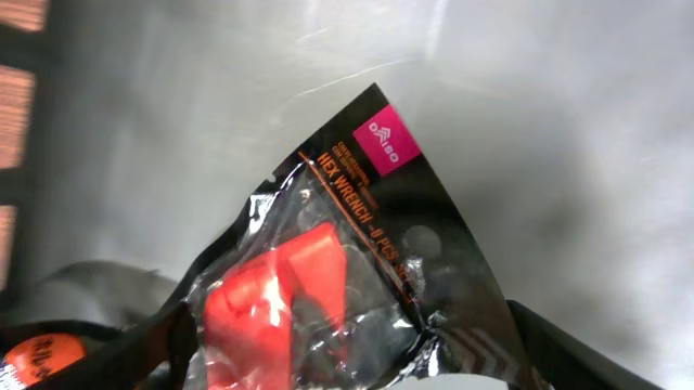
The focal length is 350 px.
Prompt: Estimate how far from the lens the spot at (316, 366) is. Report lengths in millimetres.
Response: 91 mm

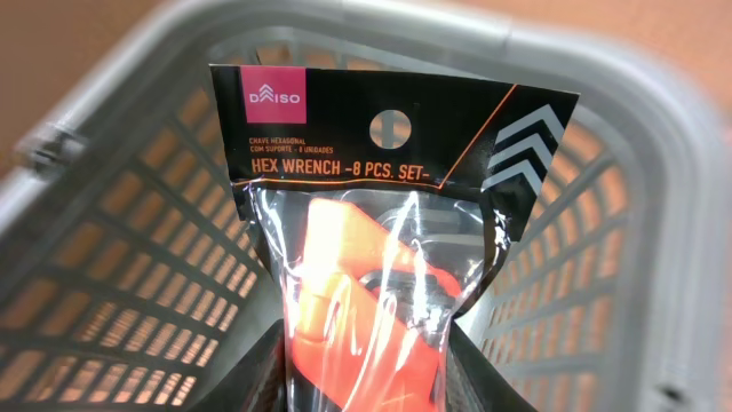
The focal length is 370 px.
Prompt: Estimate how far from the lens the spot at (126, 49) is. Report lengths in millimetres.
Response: 209 mm

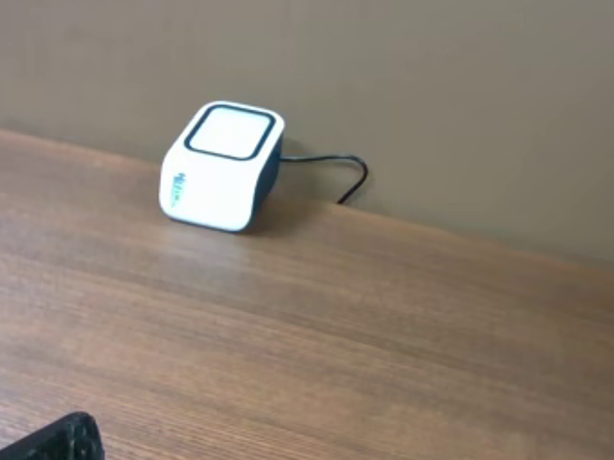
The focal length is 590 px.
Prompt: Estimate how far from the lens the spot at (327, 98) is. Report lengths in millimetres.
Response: 627 mm

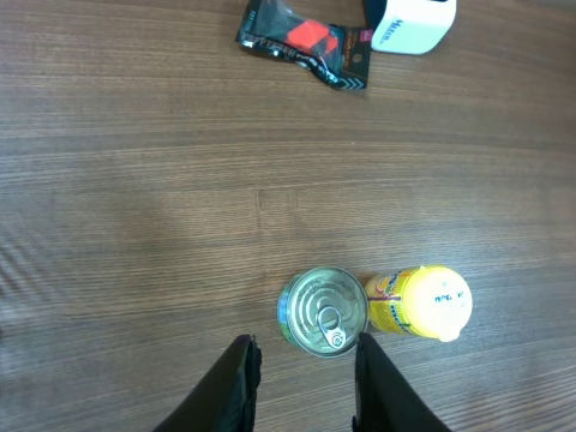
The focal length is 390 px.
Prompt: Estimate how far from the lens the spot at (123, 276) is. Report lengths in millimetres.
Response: 316 mm

